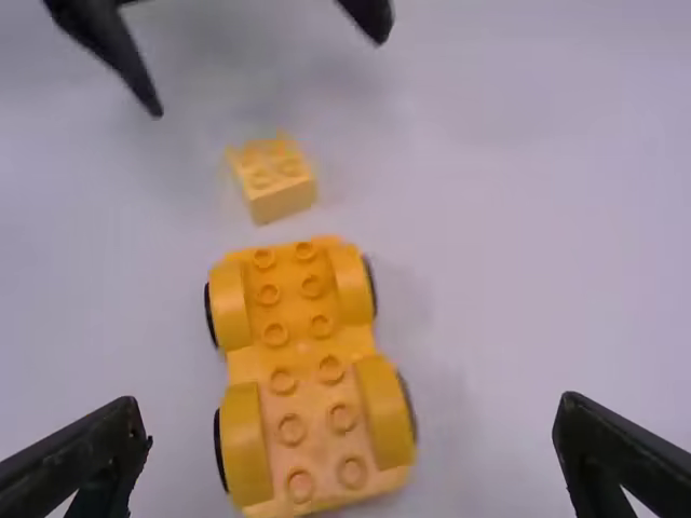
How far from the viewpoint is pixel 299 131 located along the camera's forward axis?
0.787 ft

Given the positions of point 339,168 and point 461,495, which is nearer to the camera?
point 461,495

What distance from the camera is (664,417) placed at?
16.1 cm

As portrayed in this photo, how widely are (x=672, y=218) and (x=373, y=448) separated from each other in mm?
198

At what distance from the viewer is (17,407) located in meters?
0.155

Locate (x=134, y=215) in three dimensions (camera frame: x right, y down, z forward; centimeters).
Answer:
(-10.3, -2.4, 20.4)

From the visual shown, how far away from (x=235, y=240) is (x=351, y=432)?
4.19 inches

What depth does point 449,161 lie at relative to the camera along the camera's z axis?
0.231 m

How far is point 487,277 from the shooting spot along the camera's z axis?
19.2cm

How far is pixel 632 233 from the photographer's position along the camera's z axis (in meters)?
0.209

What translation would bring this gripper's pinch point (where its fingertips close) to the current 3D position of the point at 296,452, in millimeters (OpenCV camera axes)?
(-16, 23, 33)

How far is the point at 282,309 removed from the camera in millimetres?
155

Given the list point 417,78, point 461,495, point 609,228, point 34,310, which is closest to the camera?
point 461,495

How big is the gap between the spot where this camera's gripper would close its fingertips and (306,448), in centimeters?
4.3

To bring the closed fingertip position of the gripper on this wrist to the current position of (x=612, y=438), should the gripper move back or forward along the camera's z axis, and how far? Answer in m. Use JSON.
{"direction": "back", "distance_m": 0.021}

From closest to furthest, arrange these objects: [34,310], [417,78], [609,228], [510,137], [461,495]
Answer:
1. [461,495]
2. [34,310]
3. [609,228]
4. [510,137]
5. [417,78]

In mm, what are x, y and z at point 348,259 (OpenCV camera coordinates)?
(0, -2, 157)

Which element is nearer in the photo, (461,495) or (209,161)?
(461,495)

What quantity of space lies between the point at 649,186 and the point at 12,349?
1.026 ft

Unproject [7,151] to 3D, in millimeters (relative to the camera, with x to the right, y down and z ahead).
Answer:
(-182, -60, 224)

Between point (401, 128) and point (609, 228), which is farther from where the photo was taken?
point (401, 128)

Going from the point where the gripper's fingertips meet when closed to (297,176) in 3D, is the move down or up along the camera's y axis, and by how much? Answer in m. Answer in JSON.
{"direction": "up", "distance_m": 0.075}

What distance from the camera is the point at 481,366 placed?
6.68 inches

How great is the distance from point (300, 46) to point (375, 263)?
178mm

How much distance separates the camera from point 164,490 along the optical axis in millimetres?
143

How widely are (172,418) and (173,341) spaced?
0.100ft

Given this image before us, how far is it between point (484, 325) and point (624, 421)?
10.4 centimetres
